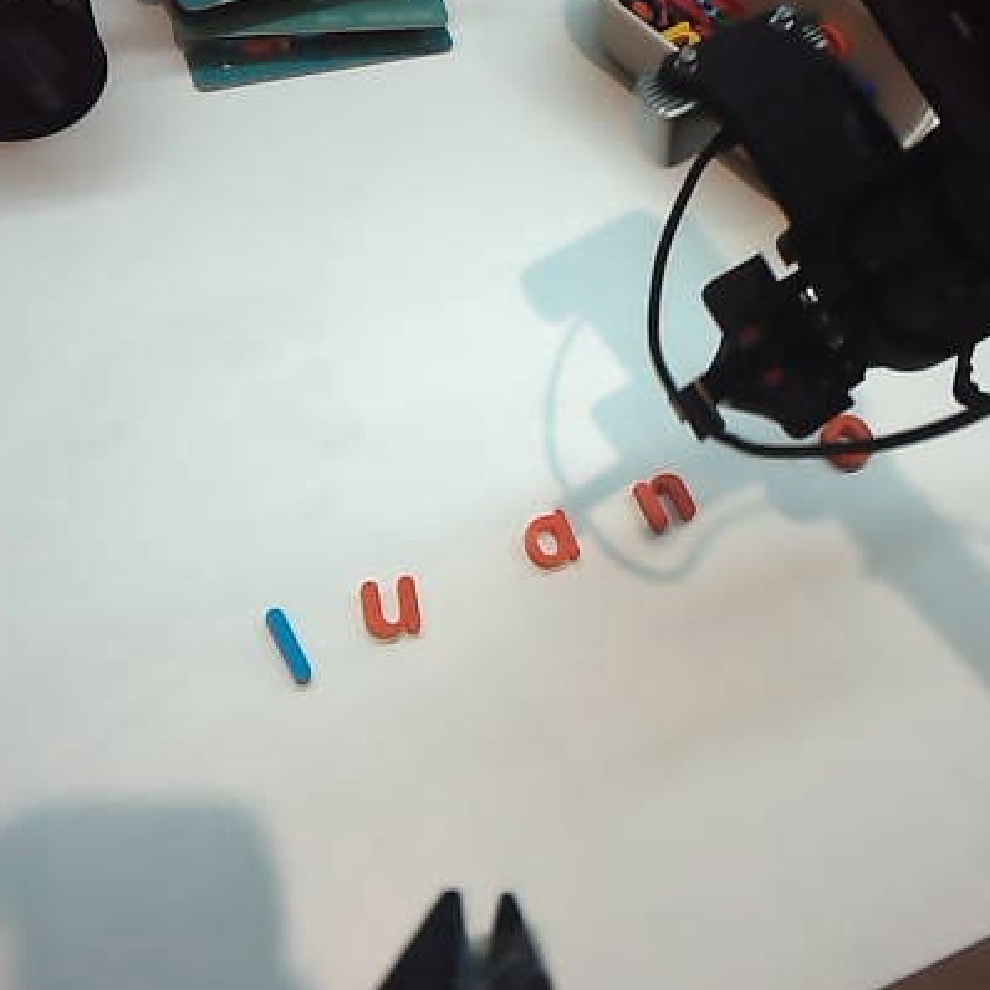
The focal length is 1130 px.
[INFO] fingertips to the hooked orange-red letter near column 406, row 623 along approach axis: 30.6 cm.
[INFO] the hooked orange-red letter near column 406, row 623 lateral offset from jaws: Left 6.6 cm.
